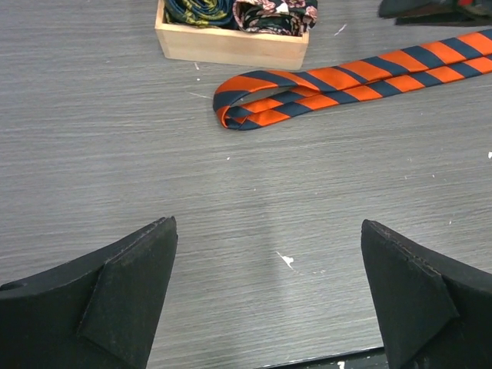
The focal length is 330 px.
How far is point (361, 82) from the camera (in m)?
0.390
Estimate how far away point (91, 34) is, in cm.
38.3
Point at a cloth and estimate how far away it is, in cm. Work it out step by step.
Position in the image: (277, 17)
Edges: (234, 18), (317, 18)
Size in pixels = 317 - 234 = 83 px
True size: about 8.0 cm
Depth = focal length * true size / size in pixels = 330 * 8.0 / 83 = 31.8 cm
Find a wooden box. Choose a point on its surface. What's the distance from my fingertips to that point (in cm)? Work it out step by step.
Where the fingertips would meet: at (268, 226), depth: about 14.9 cm
Wooden box: at (211, 45), depth: about 35.7 cm
Ahead = object depth - fingertip depth = 35.7 - 14.9 = 20.8 cm
Right of the fingertips: about -6.4 cm
Down from the fingertips: about -17.0 cm
Distance = sqrt(ahead^2 + right^2 + down^2) = sqrt(20.8^2 + (-6.4)^2 + (-17.0)^2) = 27.6 cm
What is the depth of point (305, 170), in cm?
37.3
